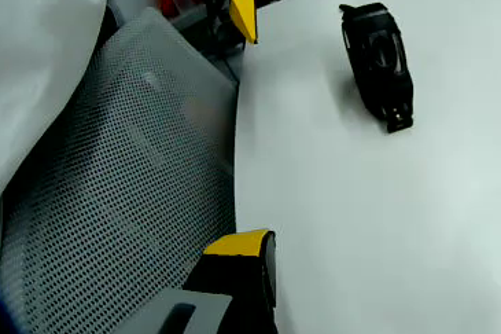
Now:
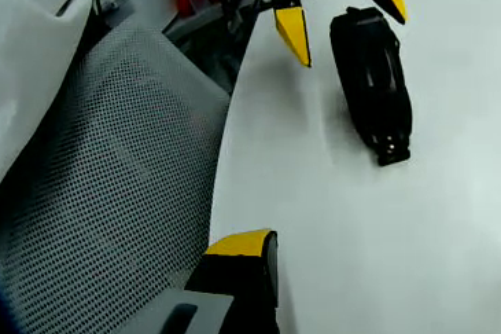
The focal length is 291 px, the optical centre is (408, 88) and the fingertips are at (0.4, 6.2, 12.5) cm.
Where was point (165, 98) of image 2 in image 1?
[177, 88]
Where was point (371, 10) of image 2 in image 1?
[375, 5]
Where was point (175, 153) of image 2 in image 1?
[192, 138]
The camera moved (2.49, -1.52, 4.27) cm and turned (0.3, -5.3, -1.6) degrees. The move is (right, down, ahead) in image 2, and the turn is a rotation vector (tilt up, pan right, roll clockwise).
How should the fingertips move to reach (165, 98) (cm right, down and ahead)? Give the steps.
Same point in image 1: (177, 88)
Lens distortion: too large to triangulate
Depth ≈ 21.5 cm
Right of the camera ≈ -24.1 cm
Down from the camera ≈ 0.9 cm
From the fingertips = (right, down, depth) − fingertips = (-24.1, 0.9, 21.5) − (0.4, 6.2, 12.5) = (-24.5, -5.3, 9.0) cm
Between the fingers? no
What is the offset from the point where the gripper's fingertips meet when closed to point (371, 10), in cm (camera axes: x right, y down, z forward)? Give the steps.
Same point in image 1: (375, 5)
Lens distortion: small
Corrected for the turn = (375, 5) rotated by (-0.3, 5.3, 1.6) degrees = (404, 7)
Disparity in x = 404 − 371 = 33 px
Pixels from centre = 404 − 408 = -4 px
Depth = (focal length × move right − pixels from centre × move ahead) ÷ disparity = (291 × 2.49 − (-4) × 4.27) ÷ 33 = (724.59 − (-17.08)) ÷ 33 = 741.67 ÷ 33 = 22.5 cm
Right of the camera ≈ -2.9 cm
Down from the camera ≈ -6.3 cm
From the fingertips = (right, down, depth) − fingertips = (-2.9, -6.3, 22.5) − (0.4, 6.2, 12.5) = (-3.3, -12.5, 10.0) cm
Between the fingers? no
